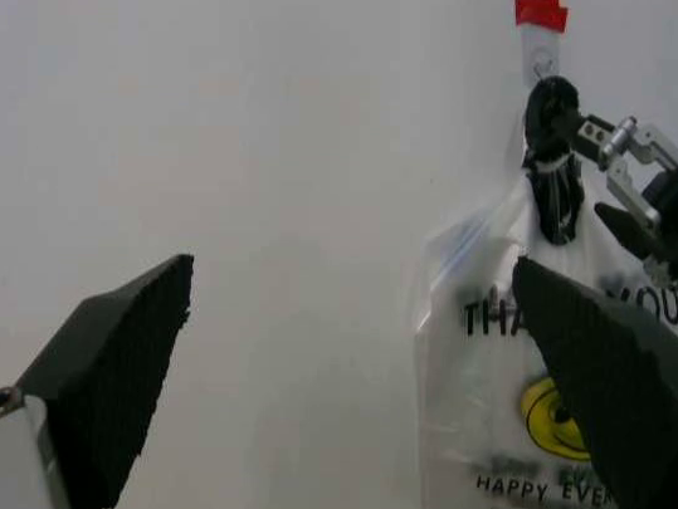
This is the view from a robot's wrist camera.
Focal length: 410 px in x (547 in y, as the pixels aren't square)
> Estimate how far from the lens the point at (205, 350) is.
Around 17.6 in.
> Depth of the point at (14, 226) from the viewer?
I'd estimate 16.5 in.
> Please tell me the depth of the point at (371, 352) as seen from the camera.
Looks like 18.3 in.
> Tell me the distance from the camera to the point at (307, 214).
Roughly 17.8 in from the viewpoint.
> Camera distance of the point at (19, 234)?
16.6 in, roughly.
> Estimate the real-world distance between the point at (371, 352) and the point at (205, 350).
They're about 7.4 in apart.
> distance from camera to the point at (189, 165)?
It's about 17.2 in away.
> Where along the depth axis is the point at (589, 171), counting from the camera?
It's roughly 18.8 in from the lens.
